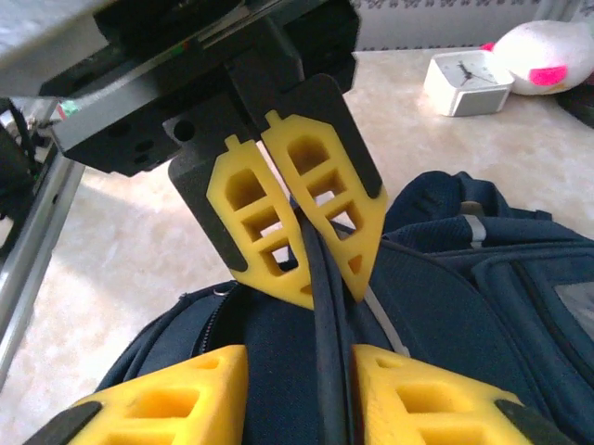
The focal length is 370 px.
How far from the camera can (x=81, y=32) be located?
6.3 cm

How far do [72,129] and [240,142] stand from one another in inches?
1.85

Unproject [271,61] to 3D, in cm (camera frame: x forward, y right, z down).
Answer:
(10.2, -0.7, -4.6)

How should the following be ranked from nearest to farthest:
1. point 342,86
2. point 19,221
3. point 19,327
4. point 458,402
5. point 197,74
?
point 458,402 < point 197,74 < point 342,86 < point 19,327 < point 19,221

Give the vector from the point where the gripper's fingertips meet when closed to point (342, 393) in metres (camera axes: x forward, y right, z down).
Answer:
(-0.018, 0.009, -0.001)

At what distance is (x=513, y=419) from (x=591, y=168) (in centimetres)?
47.5

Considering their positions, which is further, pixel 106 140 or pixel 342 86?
pixel 342 86

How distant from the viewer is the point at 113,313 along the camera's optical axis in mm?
308

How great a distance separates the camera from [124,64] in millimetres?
101

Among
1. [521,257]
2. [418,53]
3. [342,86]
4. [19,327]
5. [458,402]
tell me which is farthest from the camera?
[418,53]

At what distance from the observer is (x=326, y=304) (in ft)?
0.293

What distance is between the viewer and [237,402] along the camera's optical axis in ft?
0.278

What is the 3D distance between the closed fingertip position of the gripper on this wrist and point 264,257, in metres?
0.035

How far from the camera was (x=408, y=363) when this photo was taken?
7.9cm

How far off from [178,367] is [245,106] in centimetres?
7.0

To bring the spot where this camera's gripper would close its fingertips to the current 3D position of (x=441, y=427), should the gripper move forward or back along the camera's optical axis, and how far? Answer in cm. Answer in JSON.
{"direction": "back", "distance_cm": 3.6}

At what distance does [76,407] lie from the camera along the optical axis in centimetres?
6.2

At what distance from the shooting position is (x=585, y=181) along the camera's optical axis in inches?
15.80

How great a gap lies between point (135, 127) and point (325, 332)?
0.264 feet

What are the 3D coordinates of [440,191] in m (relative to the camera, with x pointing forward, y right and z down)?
(0.352, 0.138, -0.034)

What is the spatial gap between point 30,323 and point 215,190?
29.5cm

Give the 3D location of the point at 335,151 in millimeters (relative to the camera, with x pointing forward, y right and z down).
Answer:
(108, 11, -22)

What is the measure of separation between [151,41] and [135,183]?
329mm

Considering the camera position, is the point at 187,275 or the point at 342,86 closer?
the point at 342,86

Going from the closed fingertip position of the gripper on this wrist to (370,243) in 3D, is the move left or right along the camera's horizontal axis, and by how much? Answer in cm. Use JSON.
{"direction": "right", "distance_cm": 2.3}

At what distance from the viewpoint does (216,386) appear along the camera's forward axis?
0.070 metres

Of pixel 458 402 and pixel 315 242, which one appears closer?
pixel 458 402
